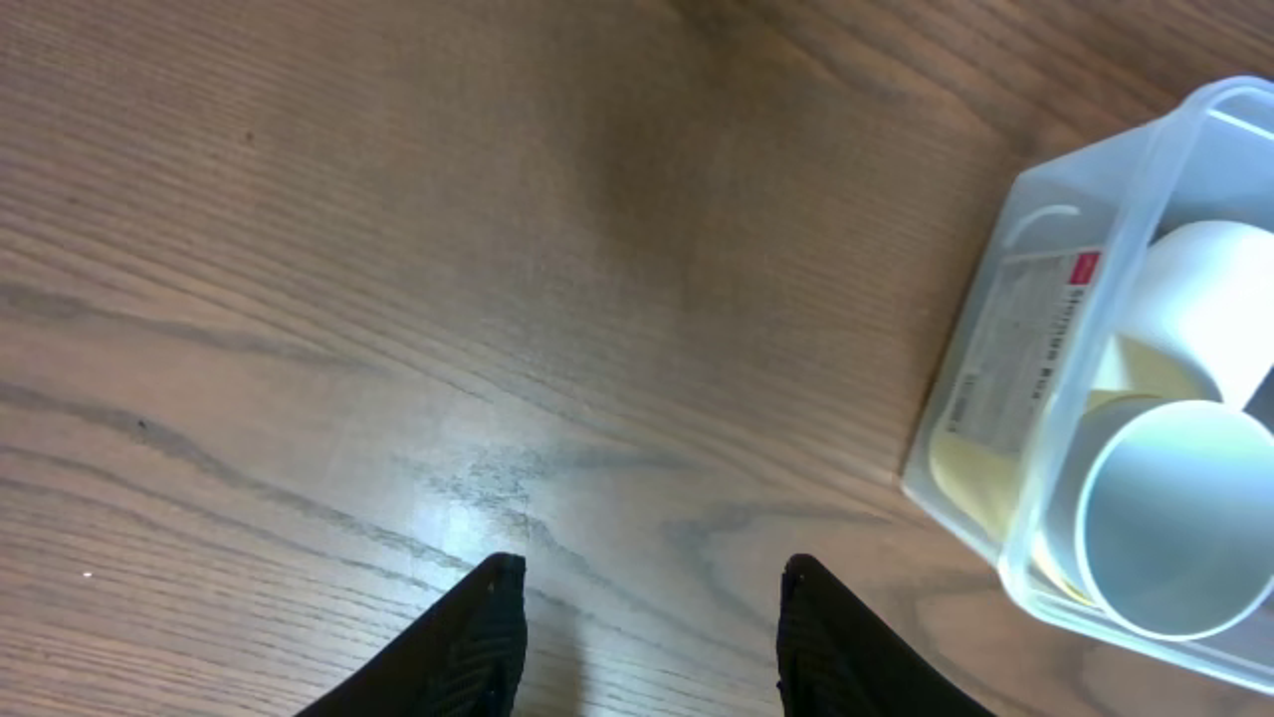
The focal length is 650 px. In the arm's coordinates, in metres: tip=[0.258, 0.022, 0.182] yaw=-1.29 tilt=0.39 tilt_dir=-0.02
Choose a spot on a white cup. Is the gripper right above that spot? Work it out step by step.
White cup: pixel (1161, 508)
Where the gripper would land: (585, 404)
Gap right in the image ≈ 0.188 m
Gap up in the image ≈ -0.022 m
Image right, in the arm's axes = (cos(yaw), sin(yaw)) = (cos(-1.29), sin(-1.29)) = (0.277, -0.961)
Image up, in the arm's axes = (-sin(yaw), cos(yaw)) = (0.961, 0.277)
Move = gap right × image right + gap up × image up = 0.188 × (0.277, -0.961) + (-0.022) × (0.961, 0.277) = (0.031, -0.187) m
Goal = tip + move = (0.258, 0.022) + (0.031, -0.187) = (0.289, -0.165) m
Length of the move = √(0.031² + (-0.187)²) = 0.190 m
Lined up (within 0.02 m)? 0.190 ≥ 0.02, so no
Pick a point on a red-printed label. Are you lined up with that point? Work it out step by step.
Red-printed label: pixel (1085, 261)
Where the gripper would land: (585, 404)
Gap right in the image ≈ 0.160 m
Gap up in the image ≈ 0.060 m
Image right, in the arm's axes = (cos(yaw), sin(yaw)) = (cos(-1.29), sin(-1.29)) = (0.277, -0.961)
Image up, in the arm's axes = (-sin(yaw), cos(yaw)) = (0.961, 0.277)
Move = gap right × image right + gap up × image up = 0.160 × (0.277, -0.961) + 0.060 × (0.961, 0.277) = (0.102, -0.137) m
Goal = tip + move = (0.258, 0.022) + (0.102, -0.137) = (0.360, -0.115) m
Length of the move = √(0.102² + (-0.137)²) = 0.171 m
Lined up (within 0.02 m)? 0.171 ≥ 0.02, so no
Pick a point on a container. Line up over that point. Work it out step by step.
Container: pixel (984, 421)
Where the gripper would land: (585, 404)
Gap right in the image ≈ 0.148 m
Gap up in the image ≈ 0.002 m
Image right, in the arm's axes = (cos(yaw), sin(yaw)) = (cos(-1.29), sin(-1.29)) = (0.277, -0.961)
Image up, in the arm's axes = (-sin(yaw), cos(yaw)) = (0.961, 0.277)
Move = gap right × image right + gap up × image up = 0.148 × (0.277, -0.961) + 0.002 × (0.961, 0.277) = (0.043, -0.142) m
Goal = tip + move = (0.258, 0.022) + (0.043, -0.142) = (0.301, -0.120) m
Length of the move = √(0.043² + (-0.142)²) = 0.148 m
Lined up already (within 0.02 m)? 0.148 ≥ 0.02, so no
